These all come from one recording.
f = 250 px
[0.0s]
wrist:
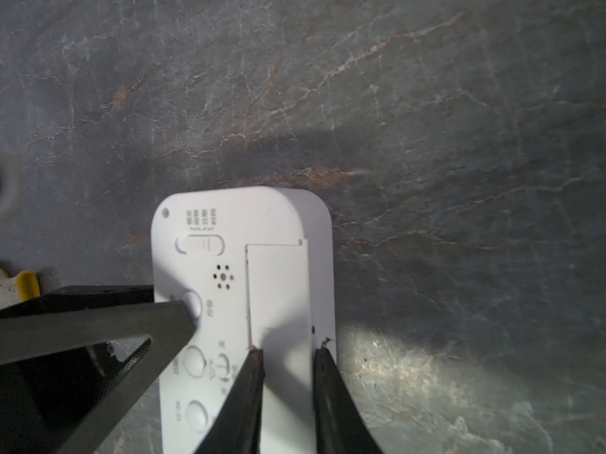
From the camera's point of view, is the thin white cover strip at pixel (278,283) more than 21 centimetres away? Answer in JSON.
{"answer": false}
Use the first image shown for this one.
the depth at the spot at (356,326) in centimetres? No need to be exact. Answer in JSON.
{"answer_cm": 13}
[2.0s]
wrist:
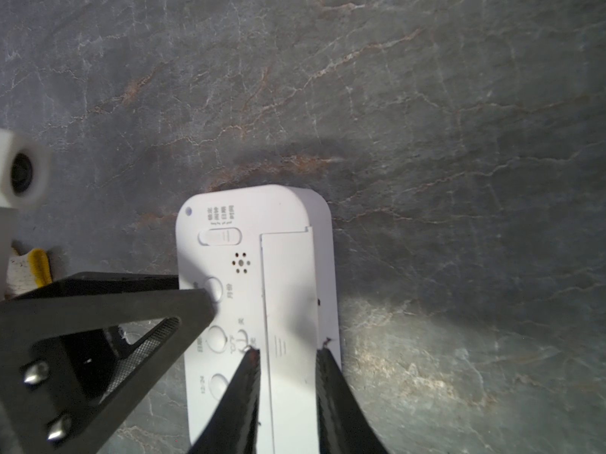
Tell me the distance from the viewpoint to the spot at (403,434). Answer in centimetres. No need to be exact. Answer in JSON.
{"answer_cm": 15}
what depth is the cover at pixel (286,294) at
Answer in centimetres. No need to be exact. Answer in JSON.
{"answer_cm": 11}
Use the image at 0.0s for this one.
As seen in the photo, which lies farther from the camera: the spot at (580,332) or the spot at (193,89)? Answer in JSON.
{"answer": "spot at (193,89)"}
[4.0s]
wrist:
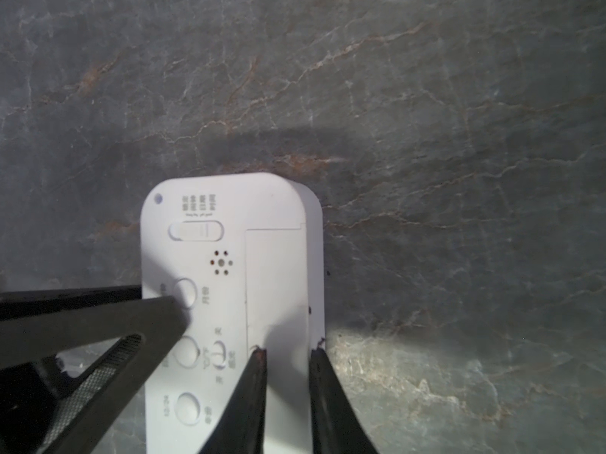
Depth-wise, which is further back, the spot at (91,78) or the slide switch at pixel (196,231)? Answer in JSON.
{"answer": "spot at (91,78)"}
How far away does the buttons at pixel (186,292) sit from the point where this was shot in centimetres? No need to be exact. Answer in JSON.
{"answer_cm": 10}
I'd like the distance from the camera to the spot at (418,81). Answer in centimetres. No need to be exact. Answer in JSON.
{"answer_cm": 13}
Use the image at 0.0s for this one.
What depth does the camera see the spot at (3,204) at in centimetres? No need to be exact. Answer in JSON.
{"answer_cm": 10}
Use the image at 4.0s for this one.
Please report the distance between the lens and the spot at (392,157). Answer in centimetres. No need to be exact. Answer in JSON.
{"answer_cm": 13}
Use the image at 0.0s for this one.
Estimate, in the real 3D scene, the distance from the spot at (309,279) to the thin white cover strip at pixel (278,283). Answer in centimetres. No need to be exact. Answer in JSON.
{"answer_cm": 1}
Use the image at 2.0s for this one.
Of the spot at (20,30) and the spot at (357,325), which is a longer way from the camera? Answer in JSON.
{"answer": "spot at (20,30)"}
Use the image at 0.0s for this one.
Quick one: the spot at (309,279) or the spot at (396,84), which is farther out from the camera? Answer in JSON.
{"answer": "spot at (396,84)"}
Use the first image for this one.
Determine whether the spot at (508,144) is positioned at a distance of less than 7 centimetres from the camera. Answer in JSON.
{"answer": false}
